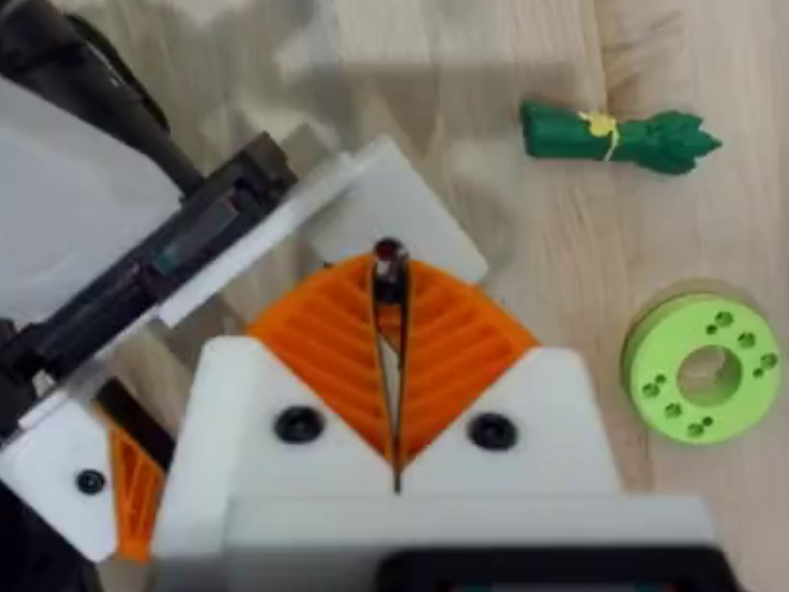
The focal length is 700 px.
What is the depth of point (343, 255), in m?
0.22
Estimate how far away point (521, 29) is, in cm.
37.9
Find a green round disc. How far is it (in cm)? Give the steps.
Location: (703, 326)
Opposite edges: (634, 402), (773, 333)
Size in the image = √((773 - 634)² + (402 - 333)²) = 155 px
True size ≈ 8.6 cm
Depth = focal length × true size / size in the image = 700 × 8.6 / 155 = 38.8 cm
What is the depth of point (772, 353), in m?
0.40
